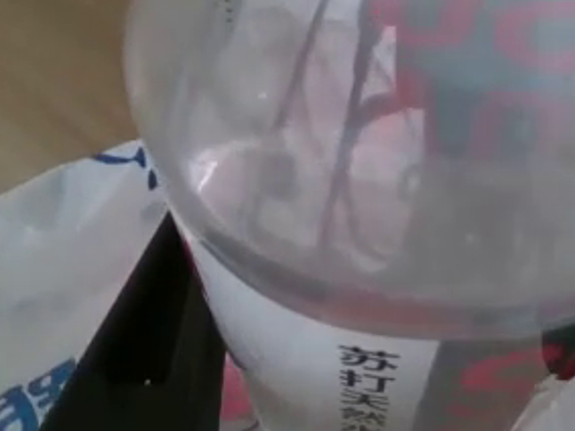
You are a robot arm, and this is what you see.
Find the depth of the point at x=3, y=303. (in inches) 5.7
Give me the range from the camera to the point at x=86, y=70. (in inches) 12.7
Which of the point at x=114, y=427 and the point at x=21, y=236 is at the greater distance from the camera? point at x=21, y=236
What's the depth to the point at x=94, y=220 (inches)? 5.9
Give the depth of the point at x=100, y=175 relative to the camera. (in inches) 5.9
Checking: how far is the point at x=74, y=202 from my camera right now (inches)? 5.8
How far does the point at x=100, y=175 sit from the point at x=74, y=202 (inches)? 0.3
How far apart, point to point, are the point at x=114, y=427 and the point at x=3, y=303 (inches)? 3.1
